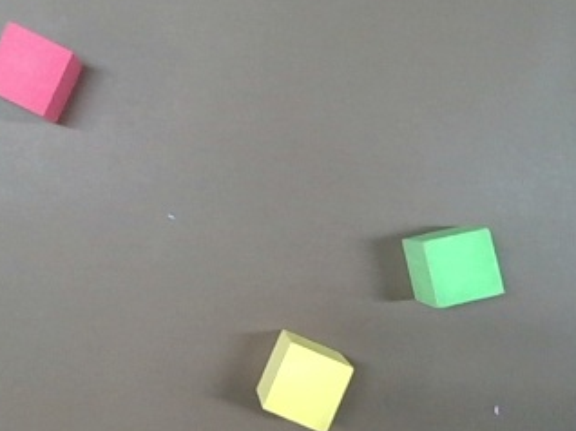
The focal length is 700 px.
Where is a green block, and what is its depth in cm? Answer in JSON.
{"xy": [451, 263], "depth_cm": 60.1}
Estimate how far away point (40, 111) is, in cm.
59.2
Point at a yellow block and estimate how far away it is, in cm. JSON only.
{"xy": [307, 375], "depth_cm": 60.6}
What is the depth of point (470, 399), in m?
0.673
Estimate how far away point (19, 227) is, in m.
0.651
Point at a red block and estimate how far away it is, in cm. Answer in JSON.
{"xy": [33, 73], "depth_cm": 58.7}
